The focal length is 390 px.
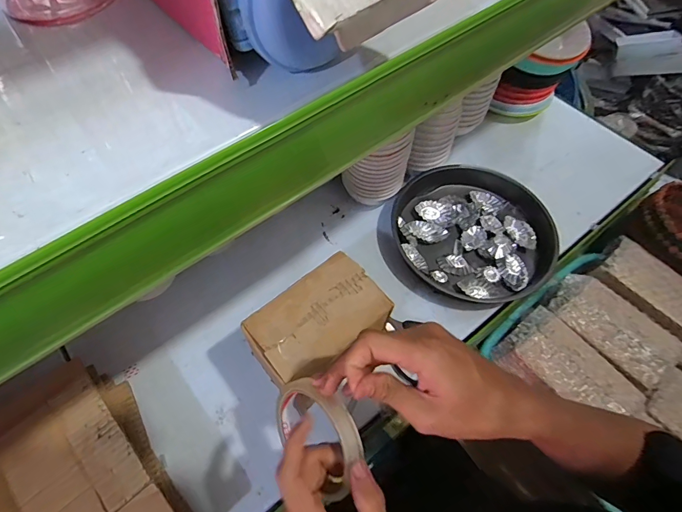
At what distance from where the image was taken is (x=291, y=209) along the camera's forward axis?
57.3cm

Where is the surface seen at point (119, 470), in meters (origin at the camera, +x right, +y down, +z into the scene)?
(-0.202, 0.195, 0.333)

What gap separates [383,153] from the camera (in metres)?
0.482

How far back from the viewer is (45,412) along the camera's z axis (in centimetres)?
35.0

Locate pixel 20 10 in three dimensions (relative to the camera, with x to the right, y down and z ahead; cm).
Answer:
(-17.3, -13.1, 19.9)

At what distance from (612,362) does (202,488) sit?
1.677 feet

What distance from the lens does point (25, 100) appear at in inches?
6.43

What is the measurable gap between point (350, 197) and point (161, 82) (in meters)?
0.429

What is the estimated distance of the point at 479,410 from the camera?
257mm

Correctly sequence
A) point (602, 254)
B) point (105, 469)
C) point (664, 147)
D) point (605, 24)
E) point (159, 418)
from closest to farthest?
point (105, 469)
point (159, 418)
point (602, 254)
point (664, 147)
point (605, 24)

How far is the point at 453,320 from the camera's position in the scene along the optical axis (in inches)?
20.02

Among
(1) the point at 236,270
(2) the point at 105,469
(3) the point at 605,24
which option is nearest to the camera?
(2) the point at 105,469

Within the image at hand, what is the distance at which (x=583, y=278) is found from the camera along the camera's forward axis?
1.795ft

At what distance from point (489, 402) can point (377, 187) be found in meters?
0.345

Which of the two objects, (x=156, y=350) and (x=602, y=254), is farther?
(x=602, y=254)

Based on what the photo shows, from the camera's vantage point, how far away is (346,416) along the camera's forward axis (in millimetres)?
281

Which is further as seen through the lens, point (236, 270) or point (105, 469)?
point (236, 270)

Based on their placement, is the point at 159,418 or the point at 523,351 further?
the point at 523,351

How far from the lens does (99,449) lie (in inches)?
13.34

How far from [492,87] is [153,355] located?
0.612 m

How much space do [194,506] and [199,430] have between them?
0.073 m

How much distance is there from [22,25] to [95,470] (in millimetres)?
347

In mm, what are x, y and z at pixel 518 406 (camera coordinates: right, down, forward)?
(121, 103, 274)
